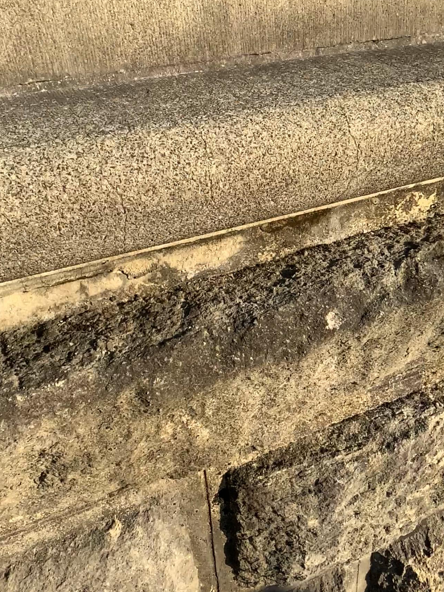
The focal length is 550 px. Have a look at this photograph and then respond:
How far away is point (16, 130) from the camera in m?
0.63

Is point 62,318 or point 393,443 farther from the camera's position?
point 393,443

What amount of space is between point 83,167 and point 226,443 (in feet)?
1.65

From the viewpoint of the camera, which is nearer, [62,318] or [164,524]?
[62,318]

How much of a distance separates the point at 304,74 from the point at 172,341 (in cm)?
45

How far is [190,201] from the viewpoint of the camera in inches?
25.4

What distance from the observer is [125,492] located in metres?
0.95

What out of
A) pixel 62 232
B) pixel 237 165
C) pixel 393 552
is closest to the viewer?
pixel 62 232

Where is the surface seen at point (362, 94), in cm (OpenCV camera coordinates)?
(19, -27, 73)

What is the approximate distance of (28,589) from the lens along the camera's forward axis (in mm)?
923

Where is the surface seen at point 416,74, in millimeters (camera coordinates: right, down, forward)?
(290, -330, 811)

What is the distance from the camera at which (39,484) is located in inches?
31.0

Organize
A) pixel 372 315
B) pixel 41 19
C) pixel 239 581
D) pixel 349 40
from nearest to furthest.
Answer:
pixel 41 19
pixel 372 315
pixel 349 40
pixel 239 581

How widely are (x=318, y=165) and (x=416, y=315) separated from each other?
350 mm

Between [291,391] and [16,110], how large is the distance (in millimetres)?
557

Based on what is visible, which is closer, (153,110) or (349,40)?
(153,110)

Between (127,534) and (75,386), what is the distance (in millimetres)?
428

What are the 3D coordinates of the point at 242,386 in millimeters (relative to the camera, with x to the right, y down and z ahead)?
(29, 129, 798)

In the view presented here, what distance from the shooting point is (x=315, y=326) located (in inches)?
31.0

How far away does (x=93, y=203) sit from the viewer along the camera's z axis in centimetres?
60

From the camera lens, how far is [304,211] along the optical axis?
2.86 ft

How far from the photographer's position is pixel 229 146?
25.4 inches

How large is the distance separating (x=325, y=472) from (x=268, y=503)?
13 cm
